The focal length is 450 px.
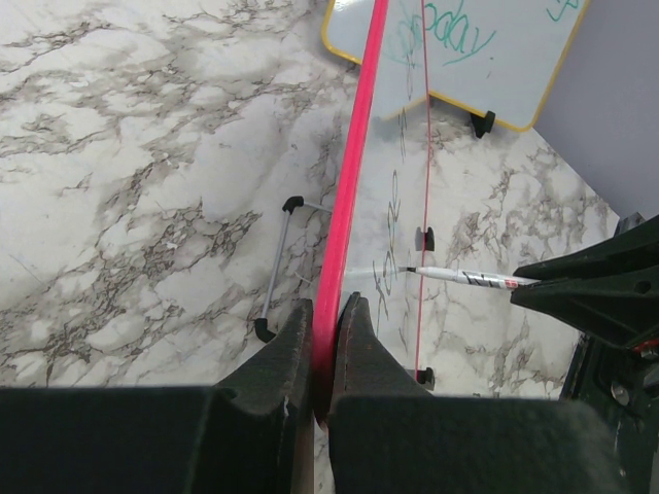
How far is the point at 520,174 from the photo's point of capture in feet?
2.23

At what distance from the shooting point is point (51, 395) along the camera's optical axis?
0.04 metres

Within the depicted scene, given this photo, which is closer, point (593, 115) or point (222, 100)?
point (222, 100)

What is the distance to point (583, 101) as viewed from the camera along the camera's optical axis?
0.73 meters

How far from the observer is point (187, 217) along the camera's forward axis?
39.7 cm

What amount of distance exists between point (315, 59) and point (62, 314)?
42.3 cm

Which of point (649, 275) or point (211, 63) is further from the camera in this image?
point (211, 63)

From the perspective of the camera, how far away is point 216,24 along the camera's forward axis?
526 mm

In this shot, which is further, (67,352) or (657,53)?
(657,53)

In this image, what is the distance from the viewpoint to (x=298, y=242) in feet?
1.43

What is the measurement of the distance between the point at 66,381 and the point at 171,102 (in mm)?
273

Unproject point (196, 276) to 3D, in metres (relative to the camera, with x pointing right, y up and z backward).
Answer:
(-0.111, -0.024, -0.376)

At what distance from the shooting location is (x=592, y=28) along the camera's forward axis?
0.67 metres

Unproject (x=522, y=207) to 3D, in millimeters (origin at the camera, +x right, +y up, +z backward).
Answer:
(287, 59, -646)

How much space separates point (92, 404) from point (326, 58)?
0.61m

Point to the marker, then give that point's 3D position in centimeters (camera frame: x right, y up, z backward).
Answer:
(462, 276), at (9.6, -2.1, -31.5)

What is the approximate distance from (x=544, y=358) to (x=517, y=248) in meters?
0.15

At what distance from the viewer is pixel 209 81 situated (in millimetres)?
480
